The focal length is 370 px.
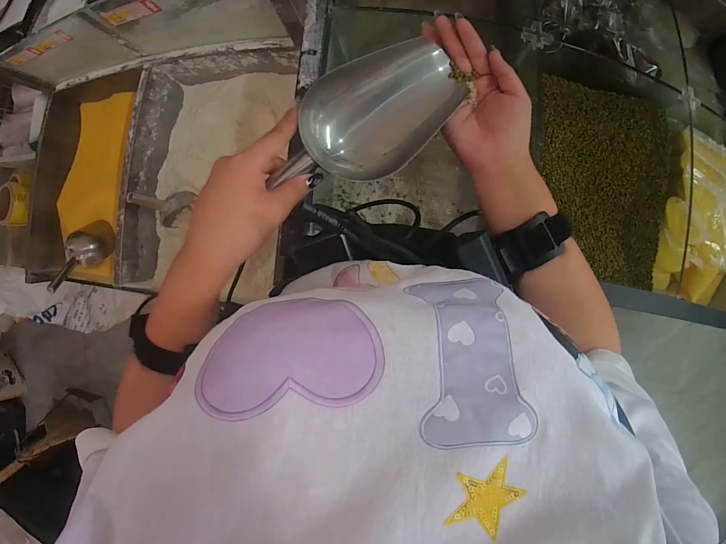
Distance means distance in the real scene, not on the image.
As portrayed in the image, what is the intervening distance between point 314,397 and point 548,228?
22.2 centimetres

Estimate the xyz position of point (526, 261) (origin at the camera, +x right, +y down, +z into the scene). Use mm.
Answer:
(130, -10, 278)

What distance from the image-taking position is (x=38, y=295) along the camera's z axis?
3.367ft

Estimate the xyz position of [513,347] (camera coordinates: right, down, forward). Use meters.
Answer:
(0.068, 0.032, 0.154)

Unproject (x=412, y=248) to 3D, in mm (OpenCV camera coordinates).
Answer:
(42, -20, 314)

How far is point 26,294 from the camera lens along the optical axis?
3.316 feet

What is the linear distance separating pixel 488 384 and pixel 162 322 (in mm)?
224

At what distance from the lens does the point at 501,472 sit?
0.127 meters

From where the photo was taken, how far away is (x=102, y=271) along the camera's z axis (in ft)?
1.997

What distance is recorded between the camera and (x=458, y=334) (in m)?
0.158

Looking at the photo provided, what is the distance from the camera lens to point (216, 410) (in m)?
0.137

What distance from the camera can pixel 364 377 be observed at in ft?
0.486

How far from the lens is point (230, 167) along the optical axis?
0.799 feet

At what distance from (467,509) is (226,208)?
8.95 inches

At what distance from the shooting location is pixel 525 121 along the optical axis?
10.75 inches

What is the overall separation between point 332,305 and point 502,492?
0.112 meters

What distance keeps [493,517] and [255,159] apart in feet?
0.834
